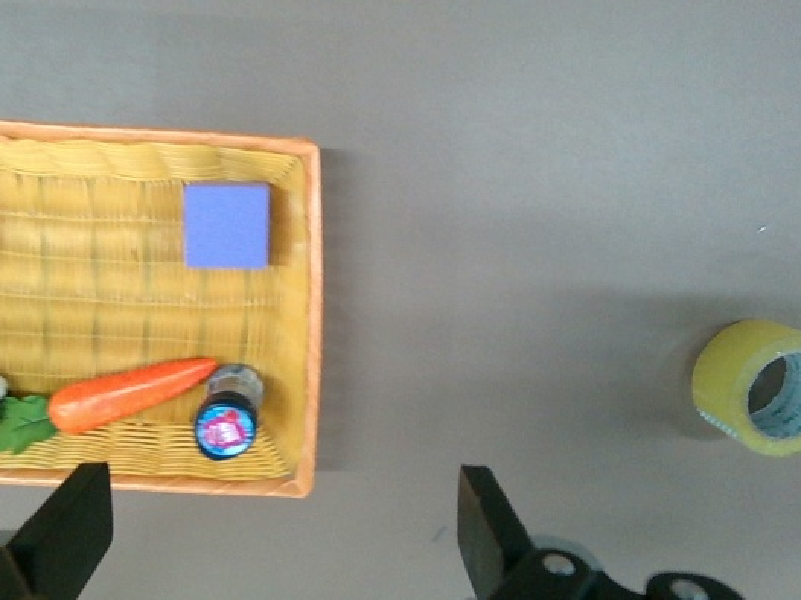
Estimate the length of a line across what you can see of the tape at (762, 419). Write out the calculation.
True span ≈ 11.1 cm
Edge pixels: (748, 320), (748, 446)
Span in the image = 446 - 320 = 126 px
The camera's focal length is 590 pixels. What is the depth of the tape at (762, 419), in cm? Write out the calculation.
Depth = focal length * true span / span in the image = 590 * 11.1 / 126 = 52.0 cm
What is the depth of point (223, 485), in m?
0.471
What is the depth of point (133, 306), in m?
0.503
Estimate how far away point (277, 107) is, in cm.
48.3
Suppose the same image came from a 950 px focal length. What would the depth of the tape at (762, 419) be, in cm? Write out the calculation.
Depth = focal length * true span / span in the image = 950 * 11.1 / 126 = 83.7 cm
